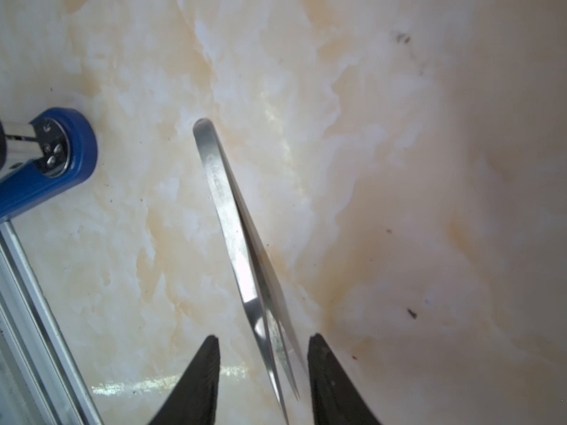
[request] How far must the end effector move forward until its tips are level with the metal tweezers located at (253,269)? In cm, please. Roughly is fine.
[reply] 3 cm.
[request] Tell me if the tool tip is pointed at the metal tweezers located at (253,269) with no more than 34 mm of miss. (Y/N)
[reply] Y.
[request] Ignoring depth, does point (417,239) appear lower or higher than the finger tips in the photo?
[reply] Higher.
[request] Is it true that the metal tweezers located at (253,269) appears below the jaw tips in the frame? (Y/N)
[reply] N.
